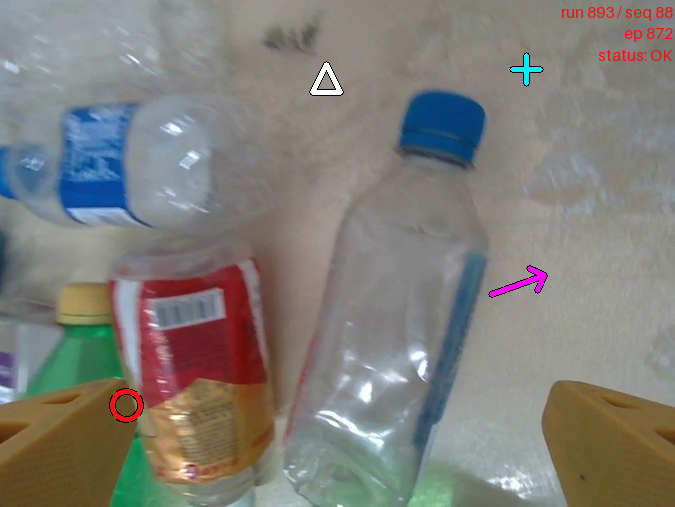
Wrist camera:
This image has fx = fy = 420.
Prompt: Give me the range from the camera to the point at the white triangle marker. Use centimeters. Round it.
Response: roughly 20 cm

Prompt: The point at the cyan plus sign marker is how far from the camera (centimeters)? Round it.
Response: roughly 18 cm

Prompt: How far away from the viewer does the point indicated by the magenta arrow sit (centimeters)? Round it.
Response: roughly 18 cm

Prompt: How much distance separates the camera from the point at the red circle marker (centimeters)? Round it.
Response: roughly 9 cm

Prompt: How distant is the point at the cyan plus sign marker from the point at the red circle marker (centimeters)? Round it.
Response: roughly 19 cm

